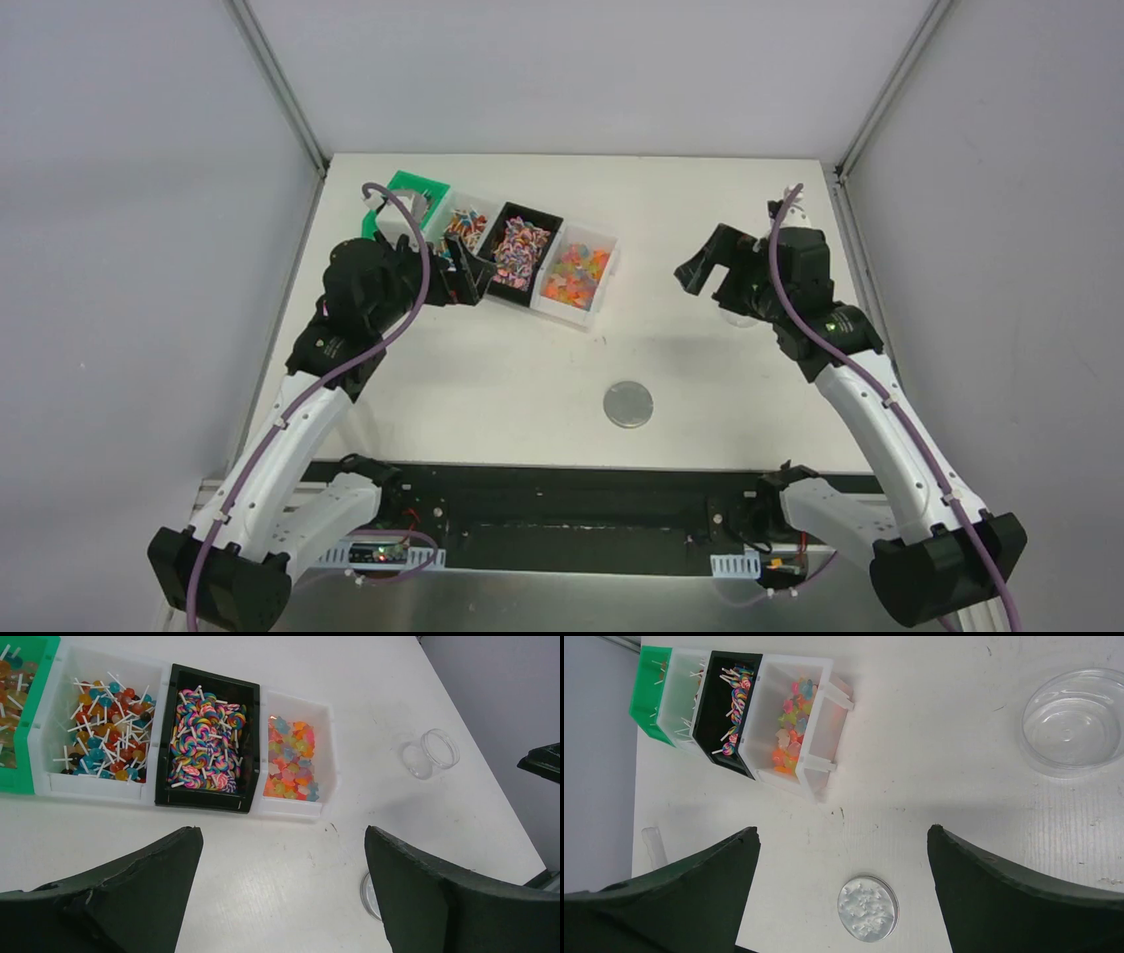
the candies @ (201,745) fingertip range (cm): 29
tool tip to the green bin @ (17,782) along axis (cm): 12
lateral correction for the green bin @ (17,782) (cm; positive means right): -28
